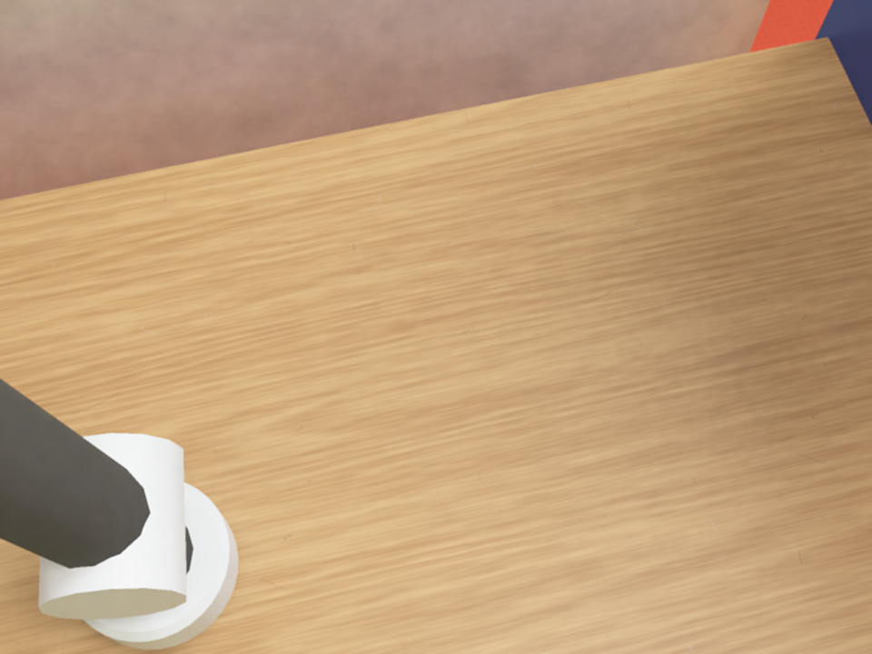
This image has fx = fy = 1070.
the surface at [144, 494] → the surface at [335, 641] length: 0.147 m.
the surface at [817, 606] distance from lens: 0.573 m.
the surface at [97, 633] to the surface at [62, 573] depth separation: 0.105 m.
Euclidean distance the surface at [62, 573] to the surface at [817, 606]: 0.384 m.
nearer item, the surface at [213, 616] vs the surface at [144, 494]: The surface at [144, 494].
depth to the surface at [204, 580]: 0.546 m.
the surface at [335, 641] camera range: 0.567 m.
